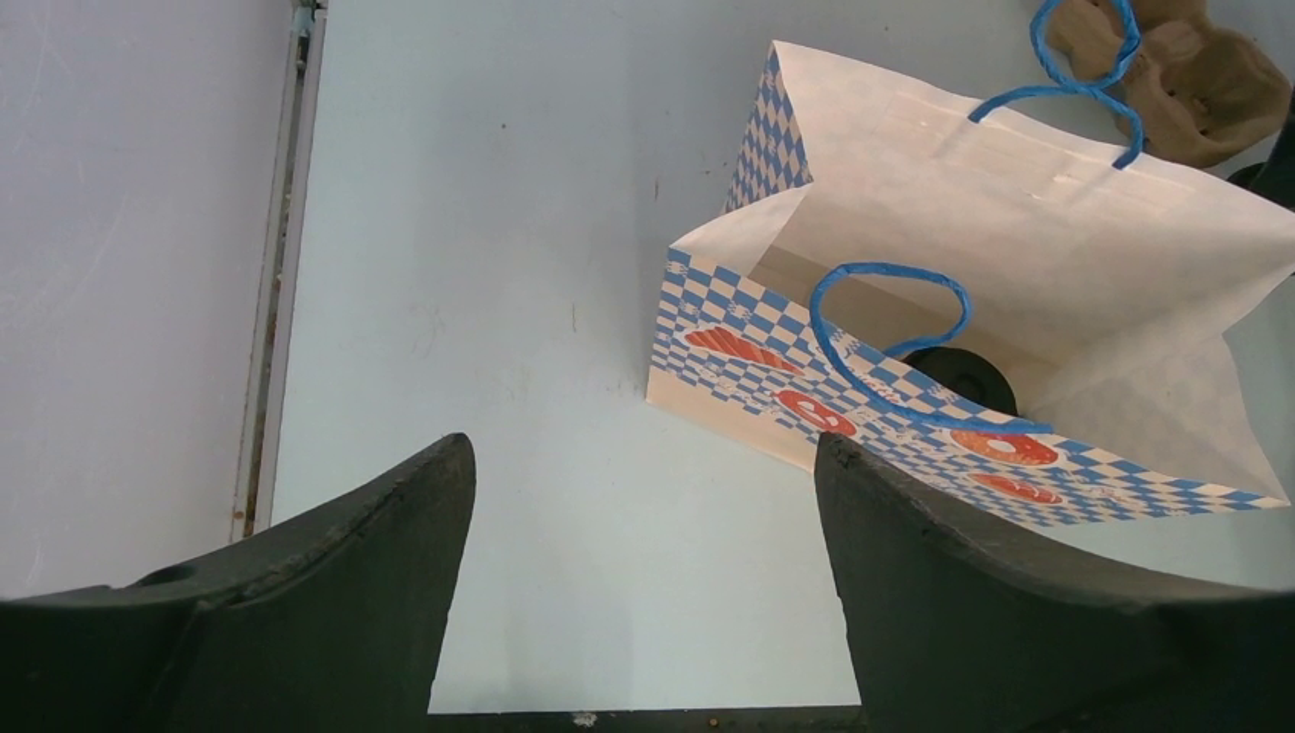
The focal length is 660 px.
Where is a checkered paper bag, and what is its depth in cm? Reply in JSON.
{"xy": [1112, 260], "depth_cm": 37.7}
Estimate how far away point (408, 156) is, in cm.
60.0
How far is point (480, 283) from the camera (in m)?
0.575
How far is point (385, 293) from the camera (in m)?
0.571
